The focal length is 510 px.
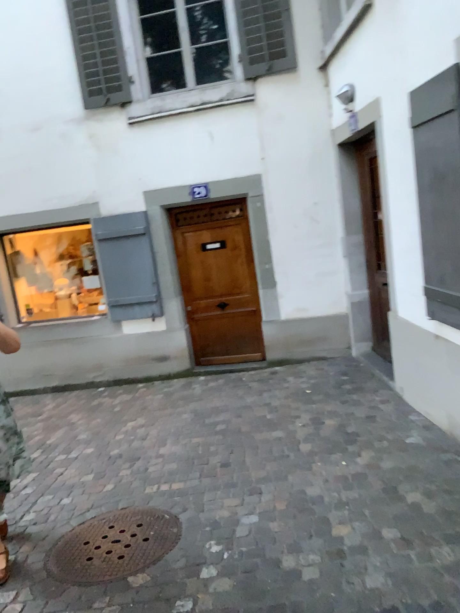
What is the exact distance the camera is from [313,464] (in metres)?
3.26

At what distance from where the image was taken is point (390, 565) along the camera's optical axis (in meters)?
2.19

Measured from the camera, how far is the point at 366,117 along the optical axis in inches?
165

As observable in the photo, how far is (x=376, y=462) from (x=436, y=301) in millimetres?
1061

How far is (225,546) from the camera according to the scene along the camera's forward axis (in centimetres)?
256

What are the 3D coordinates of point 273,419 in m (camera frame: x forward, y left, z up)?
(4.21, -0.36, -0.98)

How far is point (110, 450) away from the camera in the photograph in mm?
4125

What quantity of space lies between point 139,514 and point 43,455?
1.63 m

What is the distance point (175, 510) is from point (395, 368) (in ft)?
7.47

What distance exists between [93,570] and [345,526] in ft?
4.17

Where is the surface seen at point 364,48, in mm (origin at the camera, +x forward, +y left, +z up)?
(4078, -1075, 2004)

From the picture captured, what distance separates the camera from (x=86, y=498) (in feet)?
11.0

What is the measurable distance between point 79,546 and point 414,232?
9.36 feet

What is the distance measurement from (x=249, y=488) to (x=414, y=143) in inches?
93.9

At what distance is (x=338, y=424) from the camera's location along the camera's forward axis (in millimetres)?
3869

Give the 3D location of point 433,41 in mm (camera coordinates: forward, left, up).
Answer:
(2877, -1148, 1454)

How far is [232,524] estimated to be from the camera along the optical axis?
2.74 metres

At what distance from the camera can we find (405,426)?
3623 millimetres
